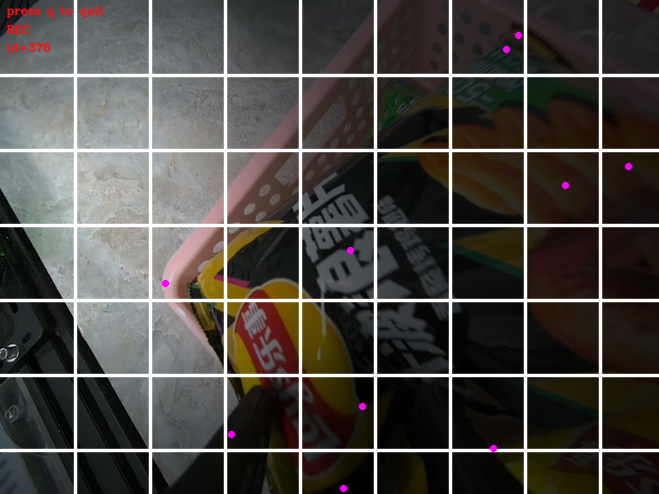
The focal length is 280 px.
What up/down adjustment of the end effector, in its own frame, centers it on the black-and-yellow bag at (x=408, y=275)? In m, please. up by 0.041 m
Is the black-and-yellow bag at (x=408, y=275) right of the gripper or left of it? right
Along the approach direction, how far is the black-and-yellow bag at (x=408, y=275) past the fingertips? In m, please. 0.009 m
